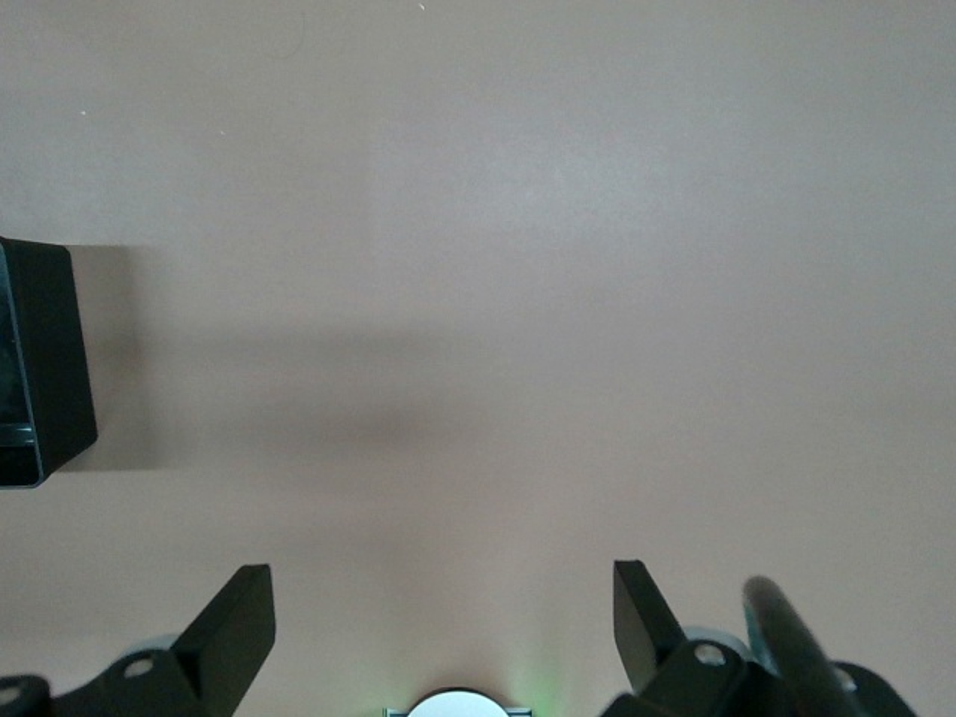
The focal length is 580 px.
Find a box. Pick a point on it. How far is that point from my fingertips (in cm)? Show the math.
Where the fingertips would meet: at (443, 571), depth ≈ 16.4 cm
Box: at (38, 365), depth ≈ 54.5 cm
Ahead = object depth − fingertip depth = 54.5 − 16.4 = 38.1 cm
Right of the fingertips ≈ -41.2 cm
Down from the fingertips ≈ -5.6 cm
Straight-line distance = √(ahead² + right² + down²) = √(38.1² + (-41.2)² + (-5.6)²) = 56.4 cm
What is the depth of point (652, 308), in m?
0.639
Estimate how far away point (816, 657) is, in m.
0.148
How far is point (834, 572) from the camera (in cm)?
70.6
